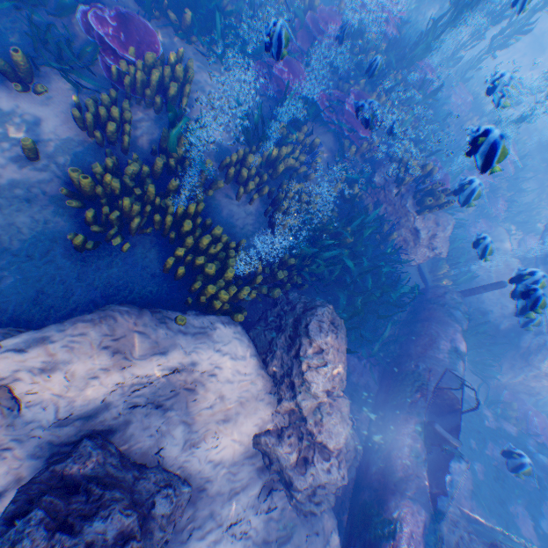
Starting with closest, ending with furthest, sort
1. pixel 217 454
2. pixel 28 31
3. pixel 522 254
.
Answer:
pixel 217 454 < pixel 28 31 < pixel 522 254

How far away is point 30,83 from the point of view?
4586 millimetres

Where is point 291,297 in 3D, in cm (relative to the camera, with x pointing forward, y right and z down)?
(521, 33, 44)

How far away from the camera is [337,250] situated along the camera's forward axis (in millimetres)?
6062

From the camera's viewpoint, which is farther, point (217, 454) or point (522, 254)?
point (522, 254)

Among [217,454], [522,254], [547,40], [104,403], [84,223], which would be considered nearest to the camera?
[104,403]

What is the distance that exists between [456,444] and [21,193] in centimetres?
765

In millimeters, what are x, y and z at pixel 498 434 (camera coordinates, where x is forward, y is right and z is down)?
(6603, 5312, 3811)

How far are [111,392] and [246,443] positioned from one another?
1984mm

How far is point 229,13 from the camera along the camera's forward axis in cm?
676

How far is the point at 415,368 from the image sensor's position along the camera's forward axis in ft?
18.2

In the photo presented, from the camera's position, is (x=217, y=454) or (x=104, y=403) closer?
(x=104, y=403)

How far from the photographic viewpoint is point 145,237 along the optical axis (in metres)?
4.80

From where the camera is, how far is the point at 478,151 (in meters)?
3.33

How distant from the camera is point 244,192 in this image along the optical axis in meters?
5.95

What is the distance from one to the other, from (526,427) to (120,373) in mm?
10538

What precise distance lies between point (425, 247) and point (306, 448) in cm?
618

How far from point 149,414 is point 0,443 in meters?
1.46

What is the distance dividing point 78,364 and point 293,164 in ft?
18.5

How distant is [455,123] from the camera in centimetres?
1242

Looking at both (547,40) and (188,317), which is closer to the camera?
(188,317)

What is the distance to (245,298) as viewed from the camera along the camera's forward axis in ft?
16.7

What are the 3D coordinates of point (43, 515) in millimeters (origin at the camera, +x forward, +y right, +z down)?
(2434, -1987, 2086)
